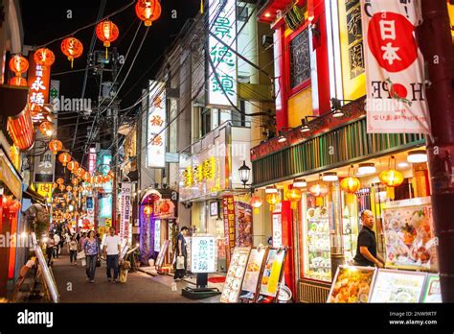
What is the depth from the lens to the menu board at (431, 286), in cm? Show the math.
Edges: (432, 273), (432, 302)
Actual size across the view ≈ 36.5 cm
Size in the image = 302 - 273 = 29 px
Focal length ≈ 420 px
Distance from the camera = focal length × actual size / size in the image = 420 × 36.5 / 29 = 528.6 cm
